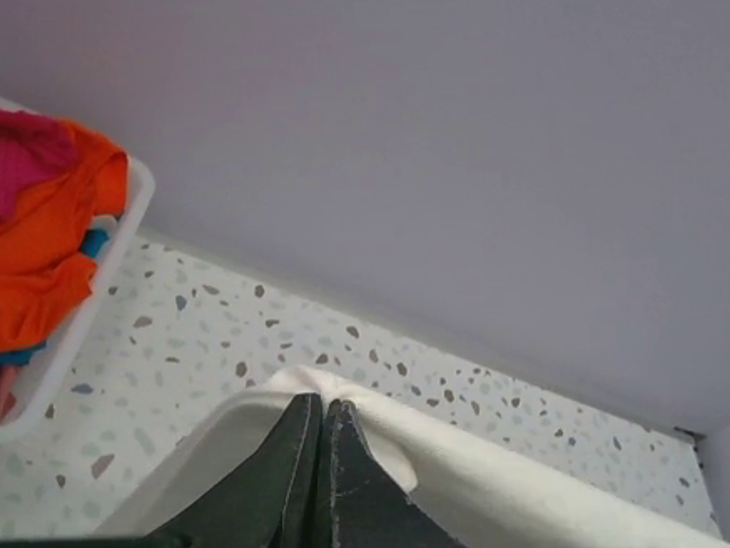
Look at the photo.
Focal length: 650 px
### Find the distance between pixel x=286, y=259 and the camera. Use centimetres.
Approx. 81.4 cm.

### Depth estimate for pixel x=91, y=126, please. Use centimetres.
Approx. 68.9 cm.

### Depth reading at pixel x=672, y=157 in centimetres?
Approx. 68.1 cm.

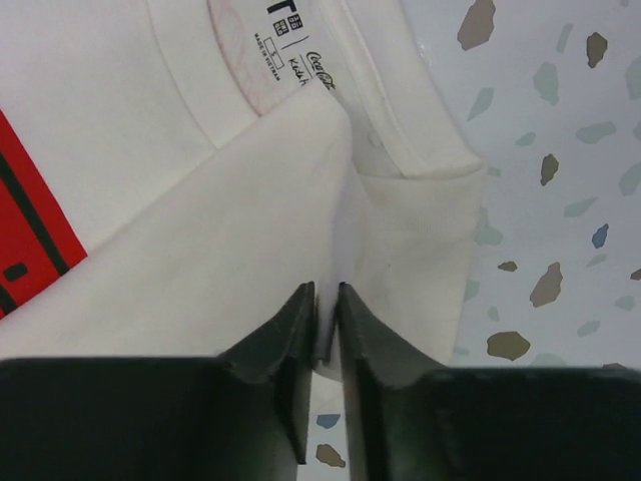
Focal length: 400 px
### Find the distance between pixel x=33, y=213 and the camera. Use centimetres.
Approx. 17.3 cm.

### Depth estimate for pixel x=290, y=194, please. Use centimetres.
Approx. 16.6 cm.

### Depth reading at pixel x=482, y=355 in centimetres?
Approx. 19.2 cm.

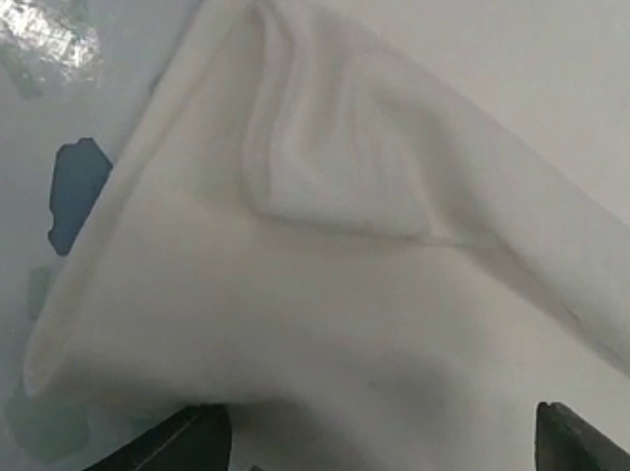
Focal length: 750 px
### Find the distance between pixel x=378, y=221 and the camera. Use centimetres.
Approx. 15.7 cm.

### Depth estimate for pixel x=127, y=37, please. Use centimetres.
Approx. 14.8 cm.

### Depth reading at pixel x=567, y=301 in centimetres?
Approx. 17.1 cm.

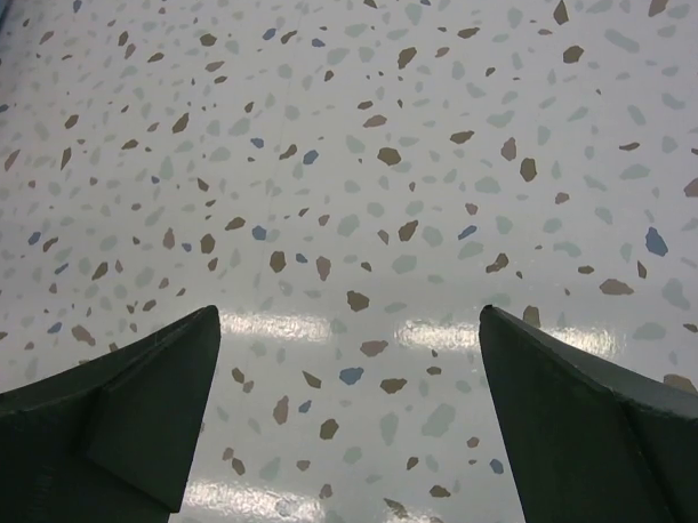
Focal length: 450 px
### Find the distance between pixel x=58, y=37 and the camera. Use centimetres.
Approx. 53.5 cm.

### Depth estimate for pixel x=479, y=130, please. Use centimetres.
Approx. 36.9 cm.

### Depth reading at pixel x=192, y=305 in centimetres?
Approx. 38.3 cm.

